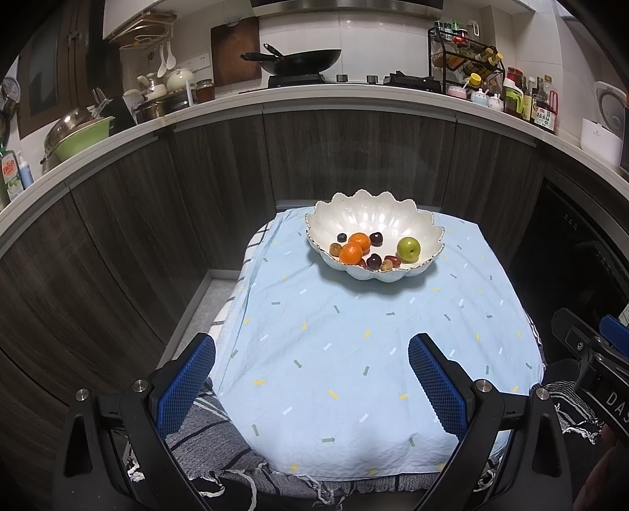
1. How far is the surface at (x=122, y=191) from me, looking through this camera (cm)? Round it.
52cm
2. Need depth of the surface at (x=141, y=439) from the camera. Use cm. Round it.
4cm
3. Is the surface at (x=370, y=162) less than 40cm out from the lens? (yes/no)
no
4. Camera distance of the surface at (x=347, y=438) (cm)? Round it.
23cm
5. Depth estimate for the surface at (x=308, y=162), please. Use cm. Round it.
71cm
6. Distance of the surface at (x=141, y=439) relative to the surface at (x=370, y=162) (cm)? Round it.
77cm
